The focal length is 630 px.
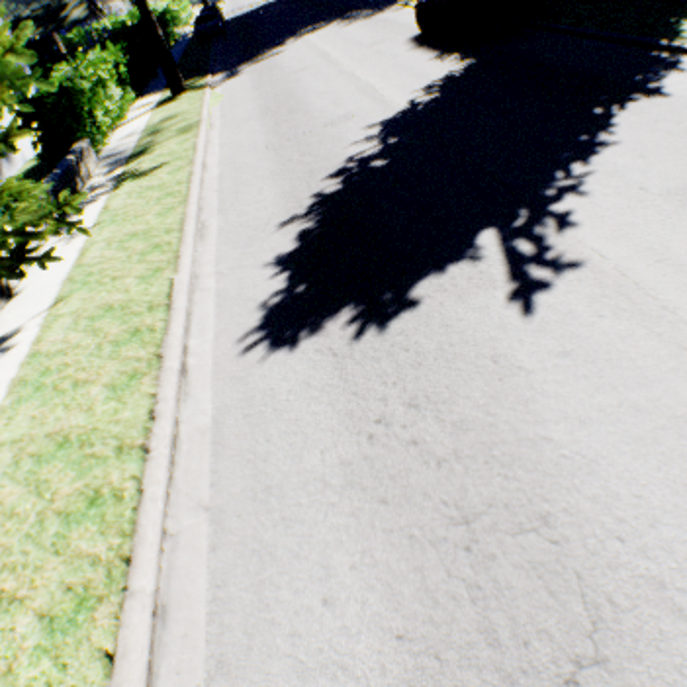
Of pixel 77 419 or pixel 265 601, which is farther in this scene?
pixel 77 419

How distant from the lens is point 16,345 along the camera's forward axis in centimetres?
836

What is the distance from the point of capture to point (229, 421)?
5796mm

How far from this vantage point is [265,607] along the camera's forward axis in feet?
13.6

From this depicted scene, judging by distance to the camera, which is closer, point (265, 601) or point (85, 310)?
point (265, 601)

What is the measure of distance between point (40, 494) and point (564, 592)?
4313mm

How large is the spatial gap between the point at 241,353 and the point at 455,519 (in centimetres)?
323

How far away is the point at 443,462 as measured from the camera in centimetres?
460

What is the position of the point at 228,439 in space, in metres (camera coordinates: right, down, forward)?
(-1.00, 0.79, 5.60)

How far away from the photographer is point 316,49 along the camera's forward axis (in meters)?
22.6

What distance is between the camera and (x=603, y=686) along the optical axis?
319 cm

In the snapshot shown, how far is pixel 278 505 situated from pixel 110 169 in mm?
13278

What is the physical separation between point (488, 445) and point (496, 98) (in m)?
8.53

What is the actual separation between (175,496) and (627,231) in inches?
194

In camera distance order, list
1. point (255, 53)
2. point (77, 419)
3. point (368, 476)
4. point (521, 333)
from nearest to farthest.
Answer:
point (368, 476)
point (521, 333)
point (77, 419)
point (255, 53)

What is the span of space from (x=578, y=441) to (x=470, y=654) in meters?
1.59

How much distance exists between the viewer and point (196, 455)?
5573mm

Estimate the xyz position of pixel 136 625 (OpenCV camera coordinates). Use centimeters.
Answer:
(-130, 174, 422)

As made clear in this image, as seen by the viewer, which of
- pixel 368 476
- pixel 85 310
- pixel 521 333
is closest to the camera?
pixel 368 476

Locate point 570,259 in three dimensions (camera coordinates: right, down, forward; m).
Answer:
(2.27, -0.86, 6.14)

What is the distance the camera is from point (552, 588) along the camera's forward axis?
11.9 feet

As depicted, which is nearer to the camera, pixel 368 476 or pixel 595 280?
pixel 368 476

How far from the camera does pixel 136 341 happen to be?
7.38 m
